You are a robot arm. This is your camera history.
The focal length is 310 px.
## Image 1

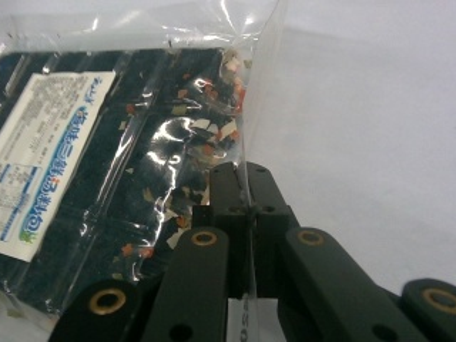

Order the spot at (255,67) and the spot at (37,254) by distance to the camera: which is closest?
The spot at (37,254).
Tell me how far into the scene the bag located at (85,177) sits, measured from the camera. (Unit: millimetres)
129 millimeters.
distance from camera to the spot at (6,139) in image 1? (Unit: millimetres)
154 millimeters.
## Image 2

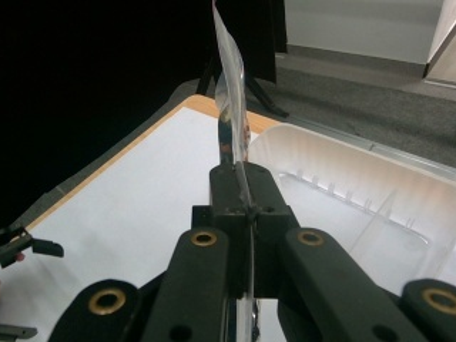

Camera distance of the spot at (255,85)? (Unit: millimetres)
1583 millimeters.
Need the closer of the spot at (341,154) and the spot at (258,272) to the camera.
The spot at (258,272).
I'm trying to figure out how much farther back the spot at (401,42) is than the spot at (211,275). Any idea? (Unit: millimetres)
1472 millimeters.
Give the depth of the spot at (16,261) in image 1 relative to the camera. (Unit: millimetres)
120 millimeters.
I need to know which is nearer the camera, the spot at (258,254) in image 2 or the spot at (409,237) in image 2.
The spot at (258,254) in image 2.
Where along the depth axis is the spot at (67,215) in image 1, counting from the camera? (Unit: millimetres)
123 millimeters.
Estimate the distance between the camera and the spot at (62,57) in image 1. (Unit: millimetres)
172 millimeters.
